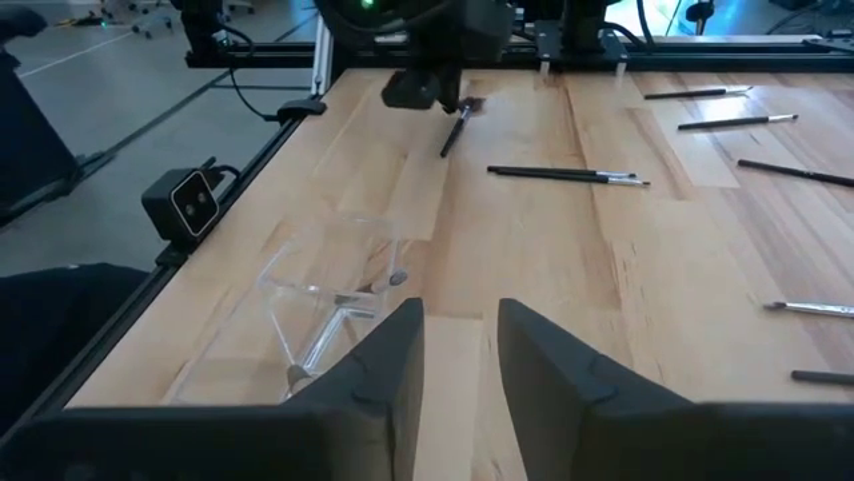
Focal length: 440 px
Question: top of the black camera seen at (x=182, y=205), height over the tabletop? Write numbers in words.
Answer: five centimetres

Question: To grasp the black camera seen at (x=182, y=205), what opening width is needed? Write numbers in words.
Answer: five centimetres

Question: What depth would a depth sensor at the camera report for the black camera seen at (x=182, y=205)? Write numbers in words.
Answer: thirty-four centimetres

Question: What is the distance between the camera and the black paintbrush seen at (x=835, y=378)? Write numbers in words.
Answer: twenty-four centimetres

